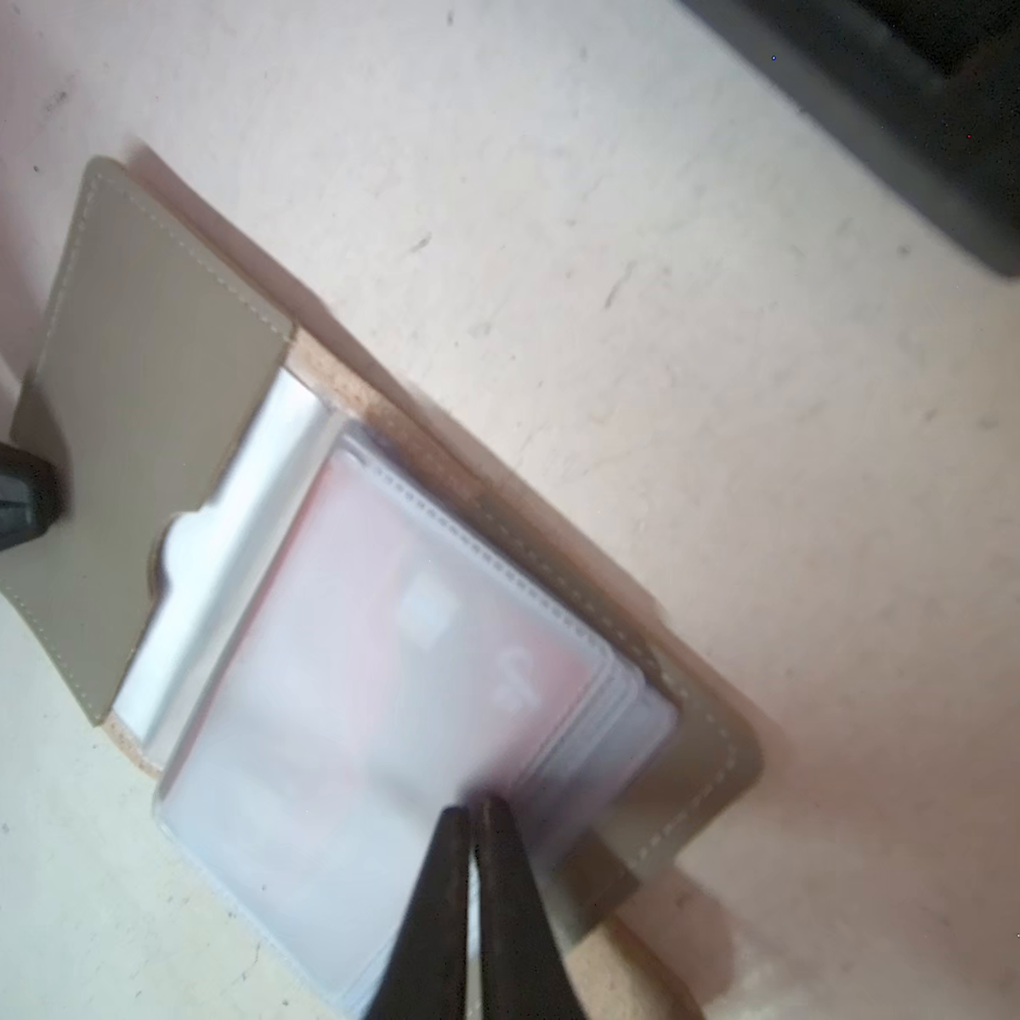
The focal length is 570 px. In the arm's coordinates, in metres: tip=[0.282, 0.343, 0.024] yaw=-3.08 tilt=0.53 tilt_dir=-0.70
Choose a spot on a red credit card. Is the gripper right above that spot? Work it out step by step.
Red credit card: at (399, 609)
Going straight down, the gripper lands at: (494, 797)
Error right in the picture ≈ -0.012 m
Error up in the picture ≈ 0.036 m
Picture right, in the arm's axes = (cos(yaw), sin(yaw)) = (cos(-3.08), sin(-3.08)) = (-0.998, -0.062)
Picture up, in the arm's axes = (-sin(yaw), cos(yaw)) = (0.062, -0.998)
Move = error right × picture right + error up × picture up = -0.012 × (-0.998, -0.062) + 0.036 × (0.062, -0.998) = (0.014, -0.035) m
Target = tip + move = (0.282, 0.343) + (0.014, -0.035) = (0.296, 0.308) m
Distance to move = √(0.014² + (-0.035)²) = 0.038 m
Lined up (within 0.02 m)? 0.038 ≥ 0.02, so no
